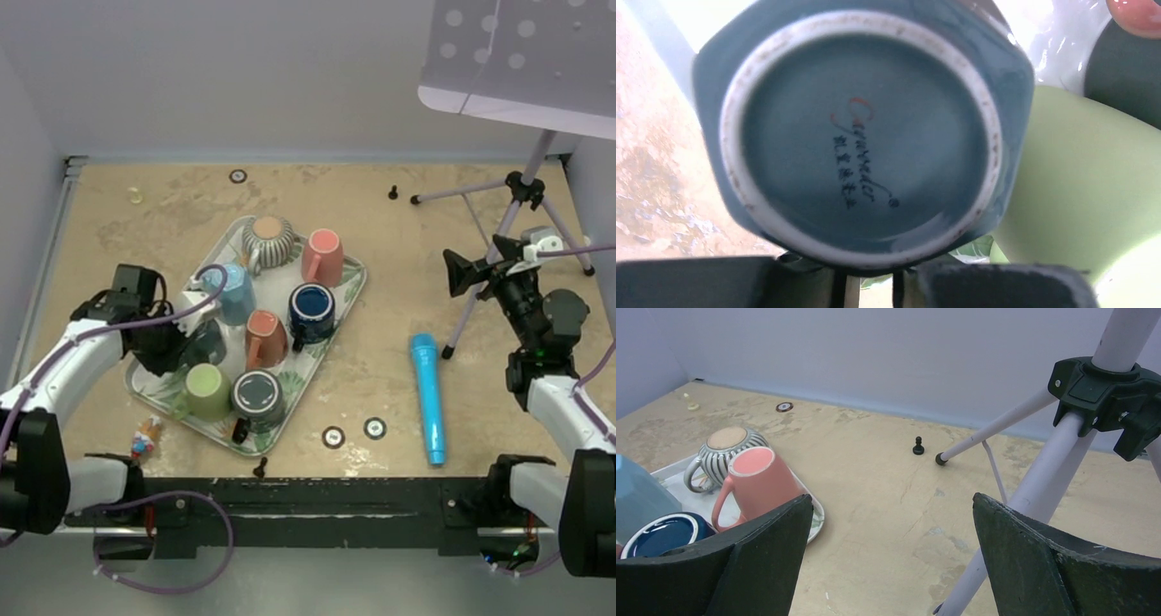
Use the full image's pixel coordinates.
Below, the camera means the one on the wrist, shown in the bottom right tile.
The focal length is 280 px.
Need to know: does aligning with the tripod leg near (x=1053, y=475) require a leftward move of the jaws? no
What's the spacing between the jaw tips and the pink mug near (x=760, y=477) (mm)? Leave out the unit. 244
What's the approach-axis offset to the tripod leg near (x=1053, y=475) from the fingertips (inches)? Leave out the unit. 1
